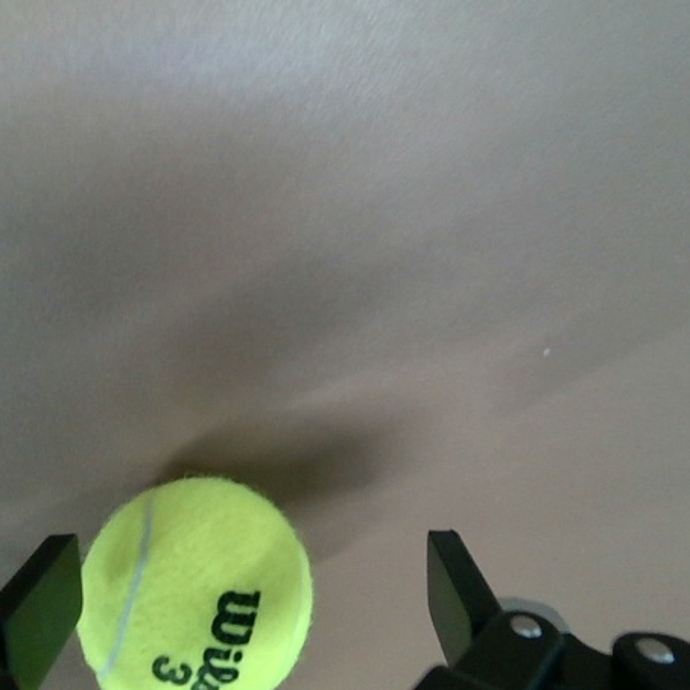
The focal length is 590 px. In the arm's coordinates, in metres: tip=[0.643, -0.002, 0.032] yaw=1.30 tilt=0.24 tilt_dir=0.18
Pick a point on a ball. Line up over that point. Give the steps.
Ball: pixel (196, 582)
Where the gripper would land: (255, 543)
Gap right in the picture ≈ -0.016 m
Gap up in the picture ≈ 0.002 m
Picture right, in the arm's axes = (cos(yaw), sin(yaw)) = (cos(1.30), sin(1.30)) = (0.267, 0.964)
Picture up, in the arm's axes = (-sin(yaw), cos(yaw)) = (-0.964, 0.267)
Move = gap right × picture right + gap up × picture up = -0.016 × (0.267, 0.964) + 0.002 × (-0.964, 0.267) = (-0.006, -0.015) m
Target = tip + move = (0.643, -0.002) + (-0.006, -0.015) = (0.637, -0.017) m
Length of the move = √((-0.006)² + (-0.015)²) = 0.016 m
Lined up before the move (within 0.02 m)? 0.016 < 0.02, so yes
